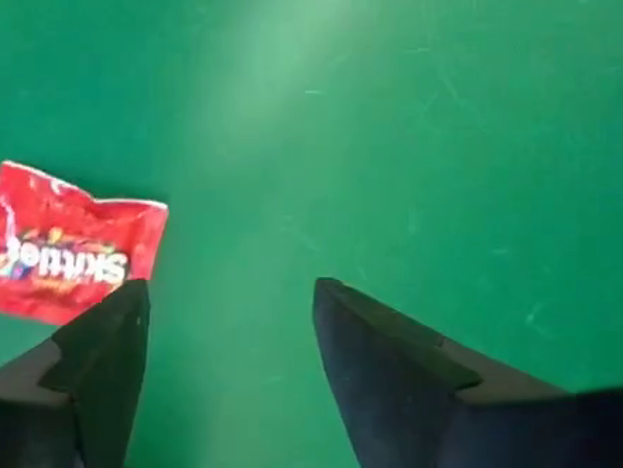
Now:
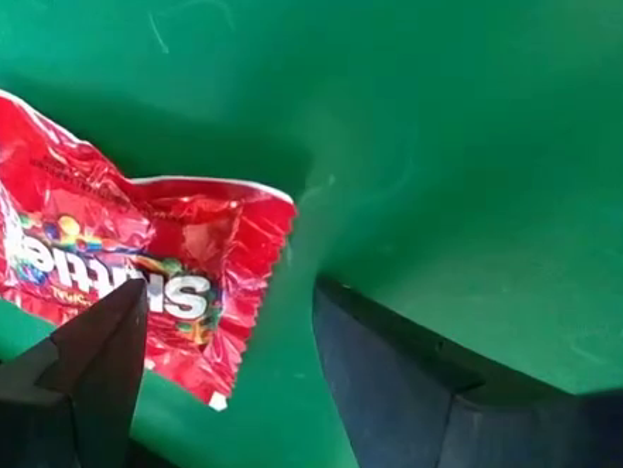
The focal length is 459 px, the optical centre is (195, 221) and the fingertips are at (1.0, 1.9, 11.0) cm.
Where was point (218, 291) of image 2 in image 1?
[130, 262]
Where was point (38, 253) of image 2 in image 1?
[30, 254]
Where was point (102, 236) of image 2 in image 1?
[75, 235]
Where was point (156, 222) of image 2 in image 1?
[105, 224]
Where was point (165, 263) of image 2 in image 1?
[107, 247]
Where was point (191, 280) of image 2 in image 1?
[118, 257]
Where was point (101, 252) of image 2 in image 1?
[73, 244]
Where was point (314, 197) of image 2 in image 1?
[173, 209]
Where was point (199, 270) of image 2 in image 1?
[122, 250]
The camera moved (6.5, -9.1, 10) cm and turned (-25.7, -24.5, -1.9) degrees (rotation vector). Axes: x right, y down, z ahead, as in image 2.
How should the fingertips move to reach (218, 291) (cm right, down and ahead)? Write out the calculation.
In image 1: (130, 262)
Lens distortion: small
With the camera's turn undone = (130, 262) rotated by (25.7, 24.5, 1.9) degrees = (339, 44)
Shift in y = 44 − 291 = -247 px
Pixels from centre = 44 − 221 = -177 px
Depth = (focal length × move down − pixels from centre × move ahead) ÷ shift = (459 × (-9.1) − (-177) × 10) ÷ (-247) = (-4176.9 − (-1770)) ÷ (-247) = -2406.9 ÷ (-247) = 9.7 cm
Right of the camera = (x − centre x) × depth ÷ focal length = (218 − 195) × 9.7 ÷ 459 = 0.5 cm
Down from the camera = (y − centre y) × depth ÷ focal length = (291 − 221) × 9.7 ÷ 459 = 1.5 cm
From the fingertips = (right, down, depth) − fingertips = (0.5, 1.5, 9.7) − (1.0, 1.9, 11.0) = (-0.5, -0.4, -1.3) cm
Would the fingertips close on that exact spot? yes
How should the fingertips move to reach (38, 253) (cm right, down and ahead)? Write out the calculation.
In image 1: (30, 254)
Lens distortion: small
With the camera's turn undone = (30, 254) rotated by (25.7, 24.5, 1.9) degrees = (234, 38)
Shift in y = 38 − 253 = -215 px
Pixels from centre = 38 − 221 = -183 px
Depth = (focal length × move down − pixels from centre × move ahead) ÷ shift = (459 × (-9.1) − (-183) × 10) ÷ (-215) = (-4176.9 − (-1830)) ÷ (-215) = -2346.9 ÷ (-215) = 10.9 cm
Right of the camera = (x − centre x) × depth ÷ focal length = (38 − 195) × 10.9 ÷ 459 = -3.7 cm
Down from the camera = (y − centre y) × depth ÷ focal length = (253 − 221) × 10.9 ÷ 459 = 0.8 cm
From the fingertips = (right, down, depth) − fingertips = (-3.7, 0.8, 10.9) − (1.0, 1.9, 11.0) = (-4.7, -1.1, -0.1) cm
Would the fingertips close on that exact spot? maybe
